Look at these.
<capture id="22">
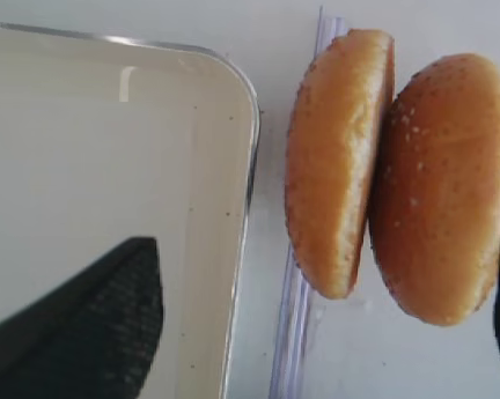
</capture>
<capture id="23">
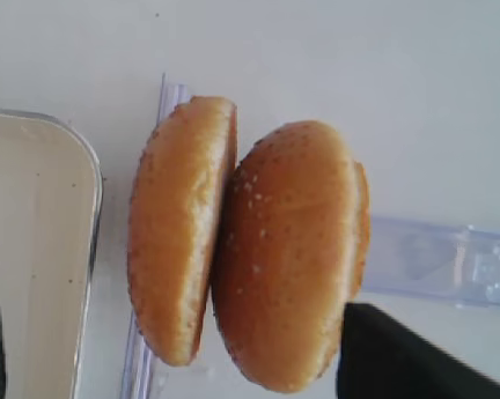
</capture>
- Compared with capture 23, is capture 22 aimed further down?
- yes
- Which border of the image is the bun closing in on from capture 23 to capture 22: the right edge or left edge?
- right edge
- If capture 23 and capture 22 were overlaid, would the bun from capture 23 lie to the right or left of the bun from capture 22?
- left
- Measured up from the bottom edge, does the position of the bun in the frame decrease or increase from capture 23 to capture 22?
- increase
